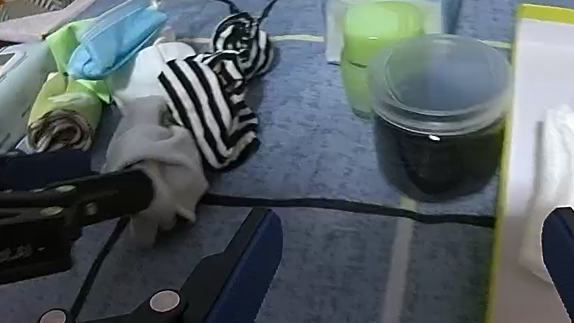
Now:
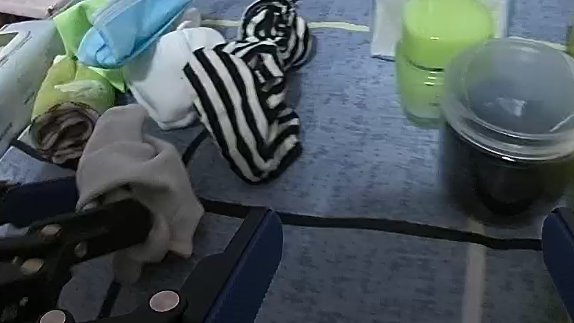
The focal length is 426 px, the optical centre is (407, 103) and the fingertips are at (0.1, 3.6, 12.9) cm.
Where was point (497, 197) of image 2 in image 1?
[424, 176]
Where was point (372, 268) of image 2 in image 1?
[311, 239]
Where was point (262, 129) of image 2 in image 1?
[223, 124]
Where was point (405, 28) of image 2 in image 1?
[345, 33]
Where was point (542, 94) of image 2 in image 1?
[458, 77]
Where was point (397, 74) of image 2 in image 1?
[343, 75]
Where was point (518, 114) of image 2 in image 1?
[435, 96]
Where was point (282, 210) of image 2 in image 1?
[239, 194]
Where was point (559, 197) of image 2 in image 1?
[490, 178]
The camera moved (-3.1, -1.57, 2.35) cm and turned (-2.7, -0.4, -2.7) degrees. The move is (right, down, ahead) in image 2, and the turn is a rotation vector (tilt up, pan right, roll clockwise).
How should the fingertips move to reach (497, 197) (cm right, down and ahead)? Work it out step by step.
Same point in image 1: (424, 176)
Lens distortion: small
Without the rotation = (424, 176) rotated by (2.7, 0.4, 2.7) degrees = (424, 156)
Disparity in x = 424 - 497 = -73 px
Pixels from centre = 424 - 407 = 17 px
Depth = (focal length * move right - pixels from centre * move ahead) / disparity = (426 * (-3.1) - 17 * 2.35) / (-73) = (-1320.6 - 39.95) / (-73) = -1360.55 / (-73) = 18.6 cm
Right of the camera ~ 4.1 cm
Down from the camera ~ 4.2 cm
Offset = (right, down, depth) - fingertips = (4.1, 4.2, 18.6) - (0.1, 3.6, 12.9) = (4.0, 0.6, 5.7) cm
Between the fingers? no
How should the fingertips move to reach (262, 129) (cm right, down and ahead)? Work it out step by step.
Same point in image 1: (223, 124)
Lens distortion: too large to triangulate
Estimated depth ~ 19.2 cm
Right of the camera ~ -6.8 cm
Down from the camera ~ 1.2 cm
Offset = (right, down, depth) - fingertips = (-6.8, 1.2, 19.2) - (0.1, 3.6, 12.9) = (-6.9, -2.4, 6.3) cm
Between the fingers? no
